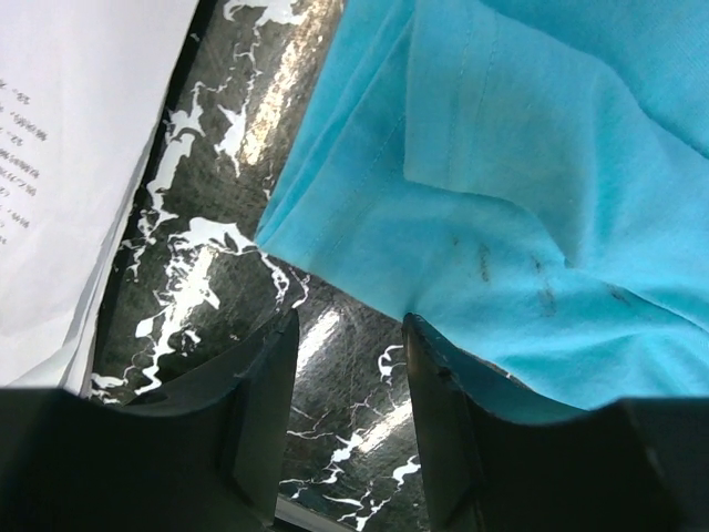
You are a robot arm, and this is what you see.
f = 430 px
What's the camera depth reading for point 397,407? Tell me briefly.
It's about 196 mm away.
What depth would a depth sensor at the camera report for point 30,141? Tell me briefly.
Roughly 142 mm from the viewpoint.
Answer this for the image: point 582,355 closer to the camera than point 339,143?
no
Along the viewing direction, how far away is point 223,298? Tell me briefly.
About 175 mm from the camera.
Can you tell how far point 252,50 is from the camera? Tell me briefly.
120 mm.
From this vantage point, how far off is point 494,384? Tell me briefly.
About 87 mm from the camera.
